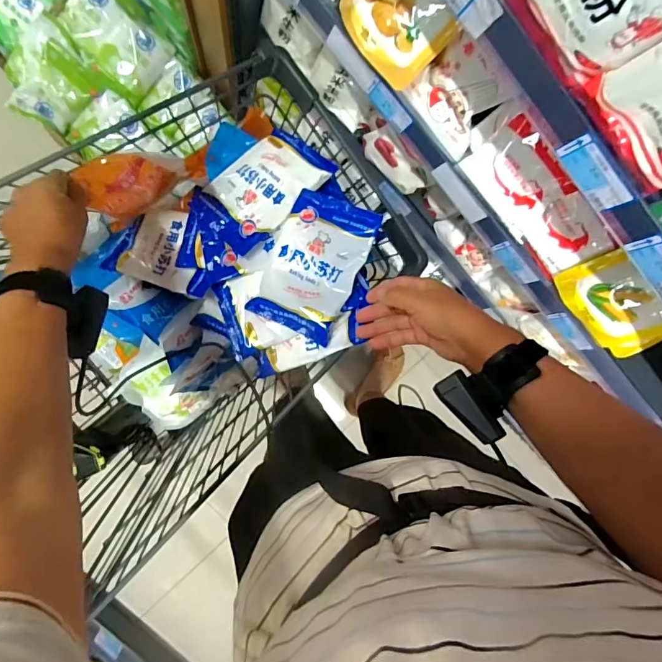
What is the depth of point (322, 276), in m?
0.56
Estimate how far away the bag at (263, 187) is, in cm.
61.5
